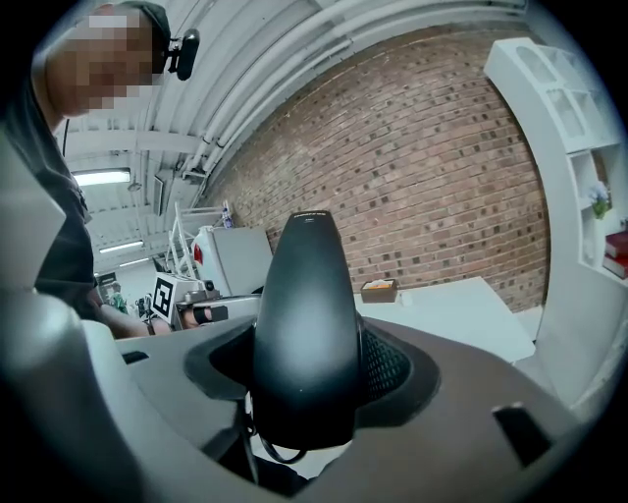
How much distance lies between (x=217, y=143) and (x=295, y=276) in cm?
188.1

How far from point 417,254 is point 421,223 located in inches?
7.60

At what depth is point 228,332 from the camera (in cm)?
7.2

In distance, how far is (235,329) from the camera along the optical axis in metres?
0.08

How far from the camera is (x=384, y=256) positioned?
0.92m

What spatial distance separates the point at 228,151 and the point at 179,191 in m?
1.03

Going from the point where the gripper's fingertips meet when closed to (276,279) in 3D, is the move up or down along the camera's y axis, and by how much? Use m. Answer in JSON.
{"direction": "up", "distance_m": 0.028}

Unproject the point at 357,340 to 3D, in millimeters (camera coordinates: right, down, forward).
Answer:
(28, 59, 81)

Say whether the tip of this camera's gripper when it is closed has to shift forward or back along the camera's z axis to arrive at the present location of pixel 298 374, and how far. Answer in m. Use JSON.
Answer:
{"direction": "back", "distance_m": 0.040}

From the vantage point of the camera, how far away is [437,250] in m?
0.73

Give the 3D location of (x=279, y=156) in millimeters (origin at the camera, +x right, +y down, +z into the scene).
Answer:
(-301, -793, 1203)

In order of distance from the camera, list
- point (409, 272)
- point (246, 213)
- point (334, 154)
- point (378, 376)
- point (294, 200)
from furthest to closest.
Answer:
point (246, 213)
point (294, 200)
point (334, 154)
point (409, 272)
point (378, 376)

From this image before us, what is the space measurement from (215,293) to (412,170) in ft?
3.44

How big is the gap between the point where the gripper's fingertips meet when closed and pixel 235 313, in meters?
0.12

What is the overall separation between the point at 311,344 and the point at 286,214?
1268 mm

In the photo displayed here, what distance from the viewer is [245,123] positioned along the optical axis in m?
1.11

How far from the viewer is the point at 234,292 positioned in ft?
3.18

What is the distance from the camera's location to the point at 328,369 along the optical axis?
0.221 feet

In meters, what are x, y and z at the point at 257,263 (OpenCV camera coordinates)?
(-0.464, 0.158, 1.202)

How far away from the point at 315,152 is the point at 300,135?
9.18 inches

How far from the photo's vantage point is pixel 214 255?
0.93 metres

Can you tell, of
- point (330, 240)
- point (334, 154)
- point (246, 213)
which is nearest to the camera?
point (330, 240)

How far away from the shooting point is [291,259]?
11.1 centimetres

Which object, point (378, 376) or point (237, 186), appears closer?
point (378, 376)

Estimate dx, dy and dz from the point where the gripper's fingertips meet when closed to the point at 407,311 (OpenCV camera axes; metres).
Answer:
(0.481, 0.281, 0.524)

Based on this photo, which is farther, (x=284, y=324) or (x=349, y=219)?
(x=349, y=219)

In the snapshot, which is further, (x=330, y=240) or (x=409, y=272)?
(x=409, y=272)
